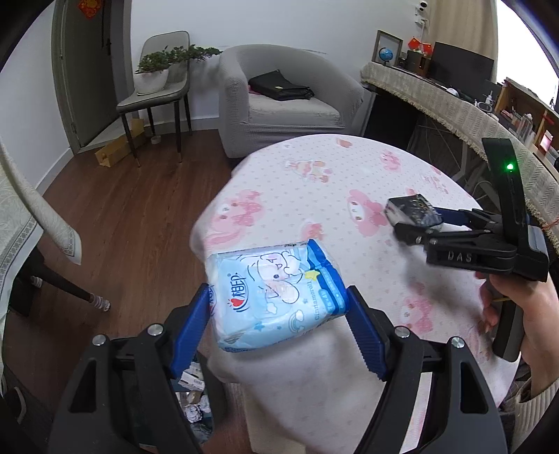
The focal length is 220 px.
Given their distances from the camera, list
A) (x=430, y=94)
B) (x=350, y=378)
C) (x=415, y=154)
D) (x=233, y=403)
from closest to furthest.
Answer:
1. (x=350, y=378)
2. (x=233, y=403)
3. (x=430, y=94)
4. (x=415, y=154)

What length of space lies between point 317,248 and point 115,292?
2.702 ft

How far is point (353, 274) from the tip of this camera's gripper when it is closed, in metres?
0.077

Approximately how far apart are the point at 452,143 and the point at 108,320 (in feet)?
6.822

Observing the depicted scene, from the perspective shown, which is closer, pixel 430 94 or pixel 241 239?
pixel 241 239

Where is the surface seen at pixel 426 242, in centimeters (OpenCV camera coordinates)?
(13.0, 1.0, 15.6)

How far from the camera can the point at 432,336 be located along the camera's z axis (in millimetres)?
135

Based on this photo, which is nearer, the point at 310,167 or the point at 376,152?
the point at 310,167

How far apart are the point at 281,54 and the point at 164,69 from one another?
2.395 ft

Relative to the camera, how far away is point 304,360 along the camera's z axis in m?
0.124

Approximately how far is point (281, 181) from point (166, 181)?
1.017 m

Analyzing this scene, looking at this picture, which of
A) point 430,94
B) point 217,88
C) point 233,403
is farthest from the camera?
point 217,88

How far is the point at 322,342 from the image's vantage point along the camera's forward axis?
0.437ft

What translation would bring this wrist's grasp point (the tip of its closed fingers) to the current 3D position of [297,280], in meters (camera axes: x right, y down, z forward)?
(0.011, -0.009, -0.019)

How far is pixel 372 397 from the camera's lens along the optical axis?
105 millimetres

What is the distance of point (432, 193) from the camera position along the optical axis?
10.96 inches

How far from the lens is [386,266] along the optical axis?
0.180m

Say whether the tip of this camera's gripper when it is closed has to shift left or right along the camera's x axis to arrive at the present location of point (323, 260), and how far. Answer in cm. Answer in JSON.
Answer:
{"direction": "right", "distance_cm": 2.7}

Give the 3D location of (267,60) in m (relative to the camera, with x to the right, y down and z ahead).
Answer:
(-0.062, -1.082, 1.042)

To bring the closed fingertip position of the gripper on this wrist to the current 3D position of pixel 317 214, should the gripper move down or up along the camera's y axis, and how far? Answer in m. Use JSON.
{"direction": "up", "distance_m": 0.052}

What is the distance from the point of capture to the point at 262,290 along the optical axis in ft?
0.346

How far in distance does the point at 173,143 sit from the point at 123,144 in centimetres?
40.1

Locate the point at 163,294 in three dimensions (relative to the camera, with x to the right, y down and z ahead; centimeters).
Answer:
(-39.6, 21.9, 64.6)

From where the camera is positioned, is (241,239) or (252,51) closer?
(241,239)

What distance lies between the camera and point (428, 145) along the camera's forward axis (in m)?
1.248

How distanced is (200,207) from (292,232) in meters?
0.817

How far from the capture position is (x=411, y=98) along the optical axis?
878mm
